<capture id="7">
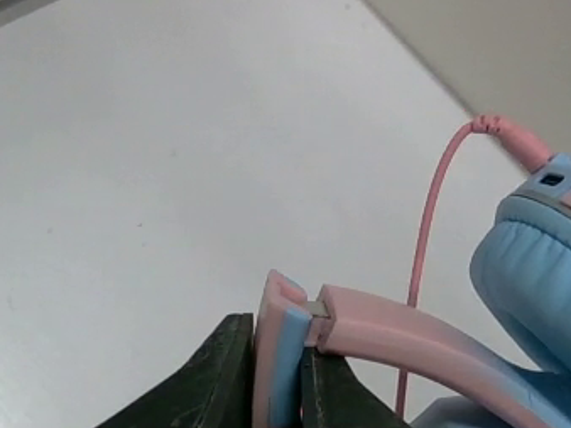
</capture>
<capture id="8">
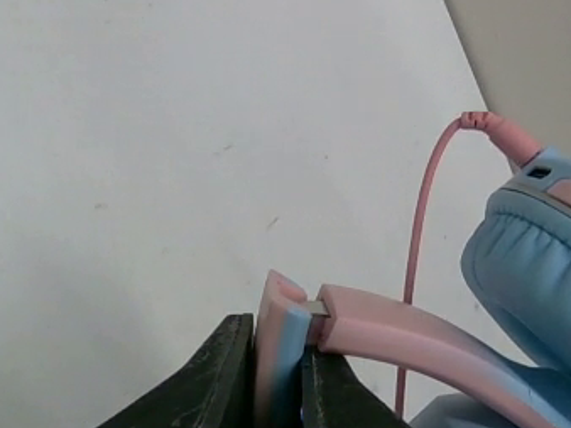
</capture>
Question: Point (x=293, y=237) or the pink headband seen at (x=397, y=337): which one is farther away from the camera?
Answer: point (x=293, y=237)

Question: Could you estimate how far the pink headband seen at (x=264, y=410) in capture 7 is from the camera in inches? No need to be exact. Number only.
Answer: 5

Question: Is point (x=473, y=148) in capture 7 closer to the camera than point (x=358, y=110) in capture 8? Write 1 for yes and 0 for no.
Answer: 0

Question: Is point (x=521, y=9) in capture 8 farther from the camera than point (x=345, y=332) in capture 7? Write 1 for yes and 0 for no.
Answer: 1

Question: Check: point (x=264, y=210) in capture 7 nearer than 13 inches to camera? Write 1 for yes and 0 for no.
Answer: 0

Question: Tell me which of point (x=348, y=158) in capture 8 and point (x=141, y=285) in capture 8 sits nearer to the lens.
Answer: point (x=141, y=285) in capture 8

